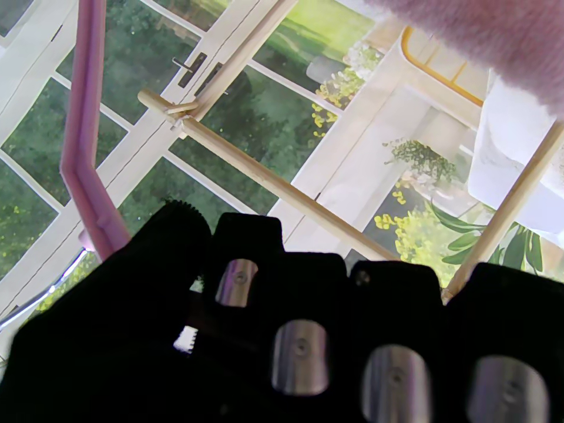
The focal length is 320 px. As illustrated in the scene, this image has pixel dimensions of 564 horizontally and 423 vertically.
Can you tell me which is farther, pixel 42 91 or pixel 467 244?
pixel 42 91

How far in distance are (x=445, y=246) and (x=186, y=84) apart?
1.662ft

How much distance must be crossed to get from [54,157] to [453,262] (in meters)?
0.701

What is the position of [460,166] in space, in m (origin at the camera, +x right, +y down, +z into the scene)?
(0.280, -0.070, 0.497)

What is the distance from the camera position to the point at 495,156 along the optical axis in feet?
1.626

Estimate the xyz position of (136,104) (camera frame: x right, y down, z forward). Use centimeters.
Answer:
(-25.9, -19.0, 57.5)

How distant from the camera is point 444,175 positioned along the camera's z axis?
1.626 feet

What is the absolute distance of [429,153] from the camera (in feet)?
1.651

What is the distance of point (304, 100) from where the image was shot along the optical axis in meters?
0.538

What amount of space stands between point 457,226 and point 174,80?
0.532 metres

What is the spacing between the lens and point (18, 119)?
608 mm

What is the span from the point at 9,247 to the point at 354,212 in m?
0.599

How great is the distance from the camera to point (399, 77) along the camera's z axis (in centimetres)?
53.0

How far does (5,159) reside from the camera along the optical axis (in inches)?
23.70

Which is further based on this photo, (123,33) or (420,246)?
(123,33)

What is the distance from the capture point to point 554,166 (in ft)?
1.563
